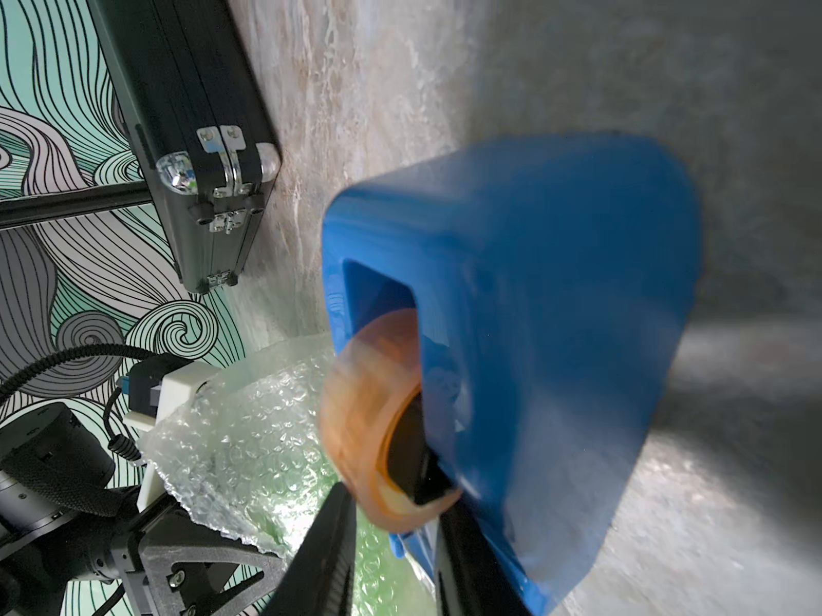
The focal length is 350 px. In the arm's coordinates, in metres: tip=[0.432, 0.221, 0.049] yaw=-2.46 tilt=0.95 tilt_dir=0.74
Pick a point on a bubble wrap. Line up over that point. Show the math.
Bubble wrap: at (236, 454)
Going straight down, the gripper lands at: (496, 424)
Offset right in the image ≈ -0.095 m
Offset up in the image ≈ -0.060 m
Image right, in the arm's axes = (cos(yaw), sin(yaw)) = (cos(-2.46), sin(-2.46)) = (-0.777, -0.630)
Image up, in the arm's axes = (-sin(yaw), cos(yaw)) = (0.630, -0.777)
Move = offset right * image right + offset up * image up = -0.095 * (-0.777, -0.630) + (-0.060) * (0.630, -0.777) = (0.036, 0.106) m
Goal = tip + move = (0.432, 0.221) + (0.036, 0.106) = (0.468, 0.327) m
Length of the move = sqrt(0.036^2 + 0.106^2) = 0.112 m
Lined up already (within 0.02 m)? 0.112 >= 0.02, so no
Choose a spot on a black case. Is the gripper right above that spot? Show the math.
Black case: at (170, 43)
Going straight down, the gripper lands at: (496, 424)
Offset right in the image ≈ -0.196 m
Offset up in the image ≈ 0.113 m
Image right, in the arm's axes = (cos(yaw), sin(yaw)) = (cos(-2.46), sin(-2.46)) = (-0.777, -0.630)
Image up, in the arm's axes = (-sin(yaw), cos(yaw)) = (0.630, -0.777)
Move = offset right * image right + offset up * image up = -0.196 * (-0.777, -0.630) + 0.113 * (0.630, -0.777) = (0.223, 0.036) m
Goal = tip + move = (0.432, 0.221) + (0.223, 0.036) = (0.655, 0.257) m
Length of the move = sqrt(0.223^2 + 0.036^2) = 0.226 m
Lined up (within 0.02 m)? 0.226 >= 0.02, so no
